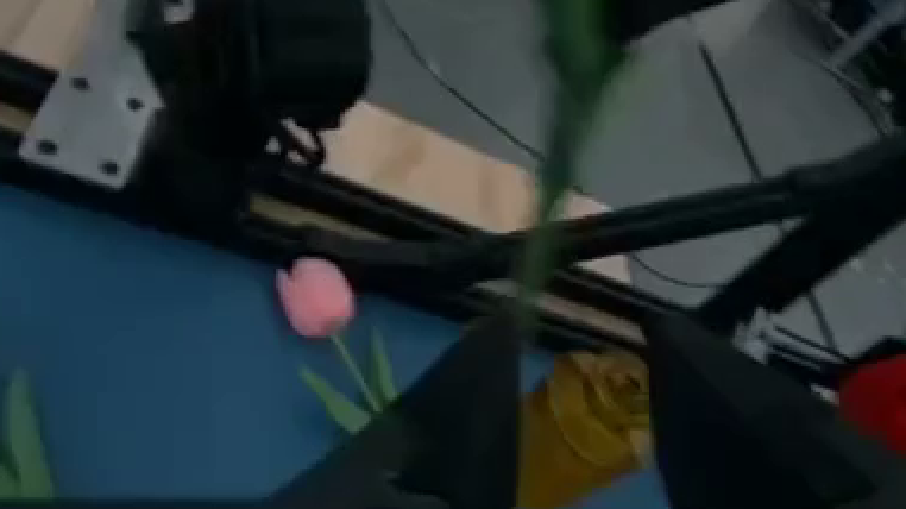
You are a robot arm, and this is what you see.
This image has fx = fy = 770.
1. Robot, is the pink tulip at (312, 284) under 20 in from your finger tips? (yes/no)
Yes
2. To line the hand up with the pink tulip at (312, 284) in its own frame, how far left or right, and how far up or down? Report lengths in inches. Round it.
5 in to the left and 5 in down
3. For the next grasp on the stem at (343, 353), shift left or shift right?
Left
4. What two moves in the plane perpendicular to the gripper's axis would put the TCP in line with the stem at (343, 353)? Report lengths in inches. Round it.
4 in to the left and 7 in down
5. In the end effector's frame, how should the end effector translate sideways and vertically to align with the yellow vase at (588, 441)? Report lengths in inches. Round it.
1 in to the right and 8 in down
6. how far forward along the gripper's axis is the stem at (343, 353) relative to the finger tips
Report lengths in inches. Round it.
11 in
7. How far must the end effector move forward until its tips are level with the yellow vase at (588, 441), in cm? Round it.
25 cm
